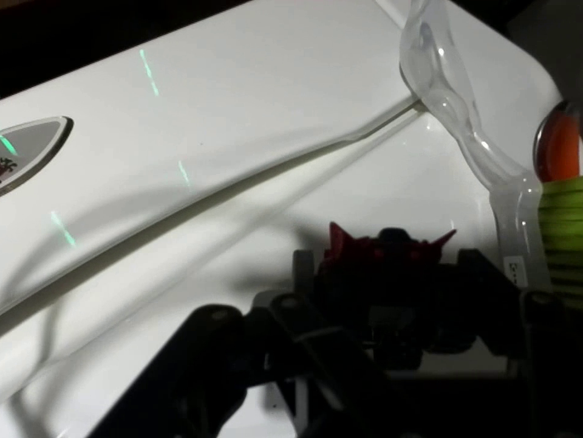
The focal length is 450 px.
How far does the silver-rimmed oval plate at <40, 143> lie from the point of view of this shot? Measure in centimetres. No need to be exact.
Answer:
22 centimetres.
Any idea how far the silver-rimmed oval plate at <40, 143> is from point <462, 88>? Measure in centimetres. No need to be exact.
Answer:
23 centimetres.
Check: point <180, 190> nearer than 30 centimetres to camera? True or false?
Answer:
True.
